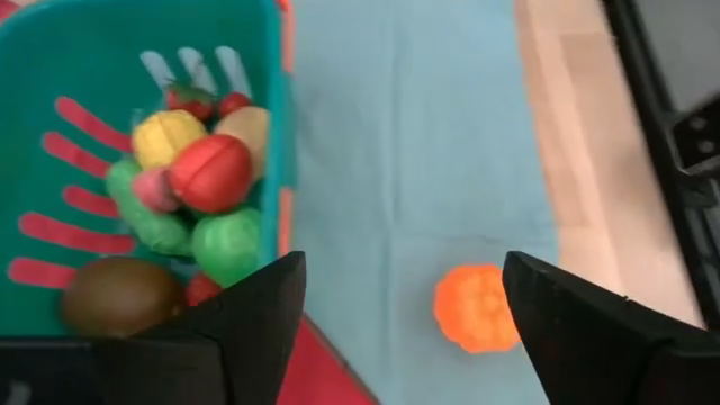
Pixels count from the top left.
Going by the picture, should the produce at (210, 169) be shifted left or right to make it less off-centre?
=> Right.
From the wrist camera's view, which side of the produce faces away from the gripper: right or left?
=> Left.
